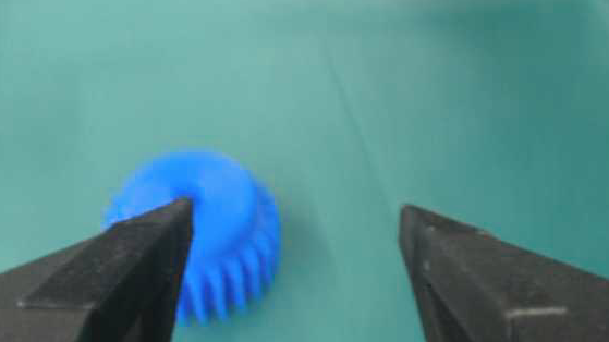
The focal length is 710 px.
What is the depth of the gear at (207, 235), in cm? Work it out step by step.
True size ≈ 8.1 cm
Edges: (148, 162), (259, 298)
Size in the image = √((259 − 148)² + (298 − 162)²) = 176 px
Depth = focal length × true size ÷ size in the image = 710 × 8.1 ÷ 176 = 32.7 cm
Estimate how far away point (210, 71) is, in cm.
44.3
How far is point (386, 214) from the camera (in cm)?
36.1
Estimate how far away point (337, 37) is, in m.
0.468
